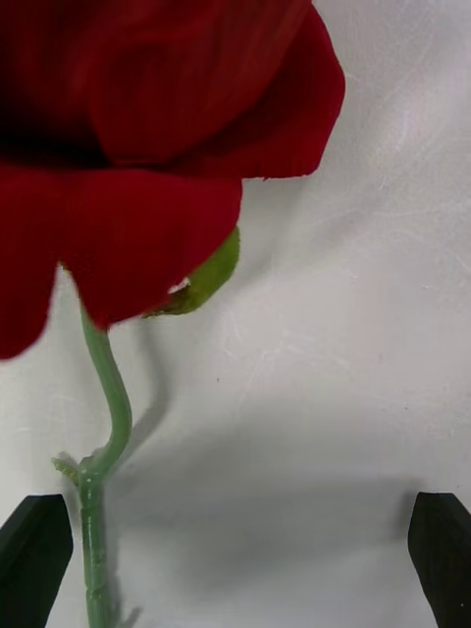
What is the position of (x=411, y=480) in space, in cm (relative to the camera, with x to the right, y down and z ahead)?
(4.7, 4.3, 9.9)

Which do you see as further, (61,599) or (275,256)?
(61,599)

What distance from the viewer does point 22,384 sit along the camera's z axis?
9.7 centimetres

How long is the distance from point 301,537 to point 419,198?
92 mm

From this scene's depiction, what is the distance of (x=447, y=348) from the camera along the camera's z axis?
8.8 centimetres

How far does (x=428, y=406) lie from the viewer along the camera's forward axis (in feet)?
0.30

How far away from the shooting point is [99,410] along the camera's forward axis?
98mm

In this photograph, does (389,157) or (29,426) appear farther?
(29,426)

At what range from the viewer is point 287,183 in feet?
0.26

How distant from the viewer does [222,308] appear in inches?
3.50

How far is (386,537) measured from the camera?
0.10 metres

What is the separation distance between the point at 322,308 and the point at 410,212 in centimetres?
2.7

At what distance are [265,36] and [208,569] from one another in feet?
0.44

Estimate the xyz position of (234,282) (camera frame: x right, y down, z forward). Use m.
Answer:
(0.001, -0.007, 0.087)

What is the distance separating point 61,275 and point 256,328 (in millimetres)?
47

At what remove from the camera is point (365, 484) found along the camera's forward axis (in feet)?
0.33

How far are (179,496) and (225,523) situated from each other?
0.01 metres

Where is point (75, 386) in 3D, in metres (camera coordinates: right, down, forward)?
(-0.039, 0.018, 0.097)

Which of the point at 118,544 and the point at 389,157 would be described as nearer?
the point at 389,157

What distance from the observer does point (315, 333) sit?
8.9cm
